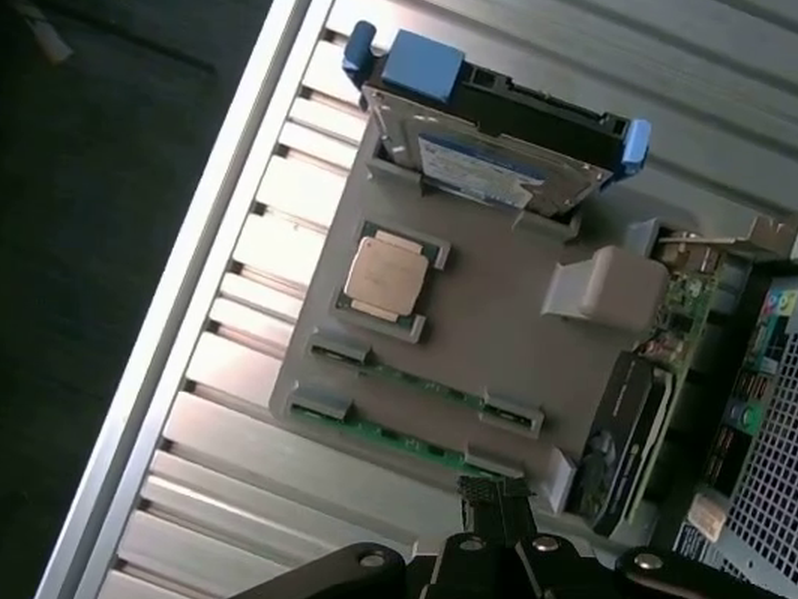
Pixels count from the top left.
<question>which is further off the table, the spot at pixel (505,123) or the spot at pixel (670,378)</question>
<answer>the spot at pixel (505,123)</answer>
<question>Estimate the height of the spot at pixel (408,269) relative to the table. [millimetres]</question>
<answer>about 23 millimeters</answer>
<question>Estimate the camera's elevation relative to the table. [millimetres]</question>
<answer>about 376 millimeters</answer>
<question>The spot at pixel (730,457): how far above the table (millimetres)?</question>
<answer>about 41 millimeters</answer>
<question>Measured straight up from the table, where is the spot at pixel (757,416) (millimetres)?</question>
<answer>about 53 millimeters</answer>
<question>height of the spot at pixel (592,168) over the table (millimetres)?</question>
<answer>about 154 millimeters</answer>
